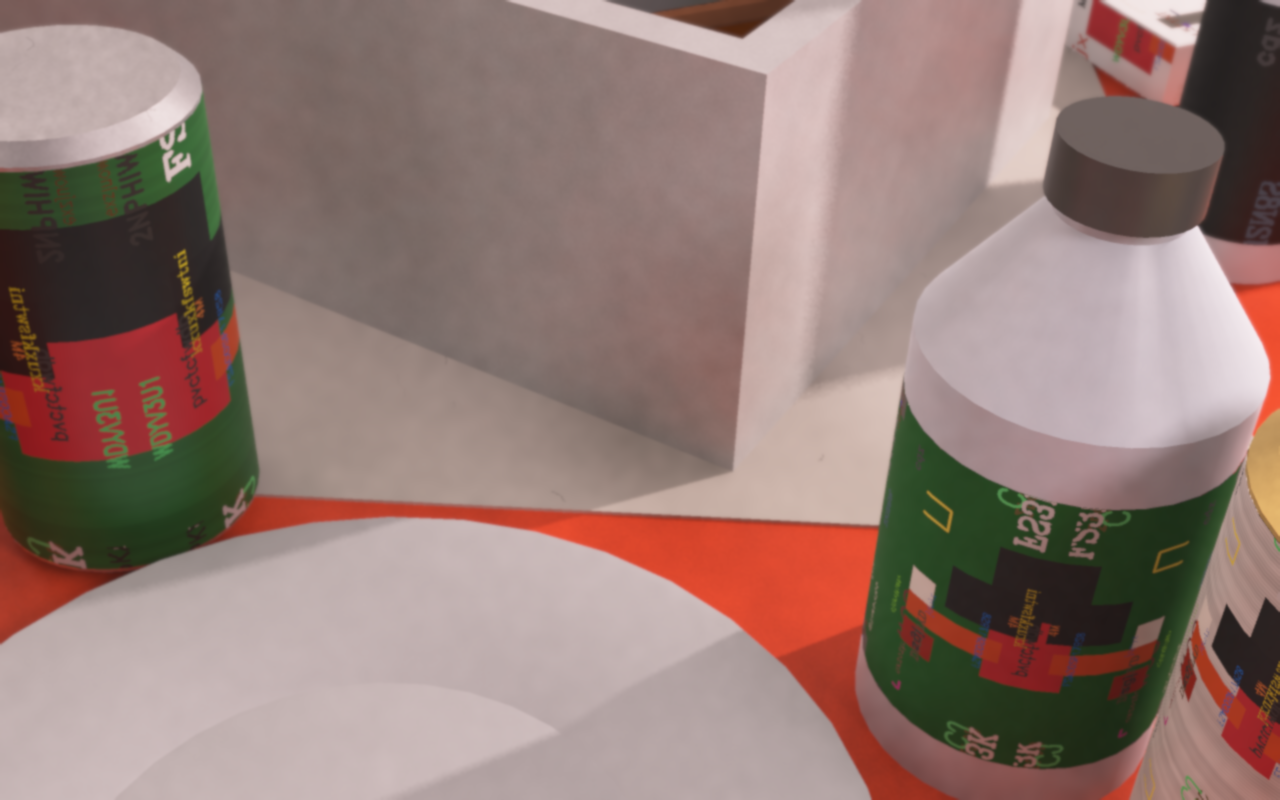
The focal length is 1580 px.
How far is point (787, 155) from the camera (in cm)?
39.4
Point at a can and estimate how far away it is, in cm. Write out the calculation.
Pixel: (114, 306)
Edge pixels: (129, 571), (130, 31)
Apparent span = √((130 − 129)² + (571 − 31)²) = 540 px
Physical span ≈ 13.1 cm
Depth = focal length × physical span ÷ apparent span = 1580 × 13.1 ÷ 540 = 38.3 cm
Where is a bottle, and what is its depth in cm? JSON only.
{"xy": [1060, 470], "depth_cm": 29.2}
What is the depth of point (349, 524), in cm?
39.6
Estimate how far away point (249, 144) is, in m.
0.476
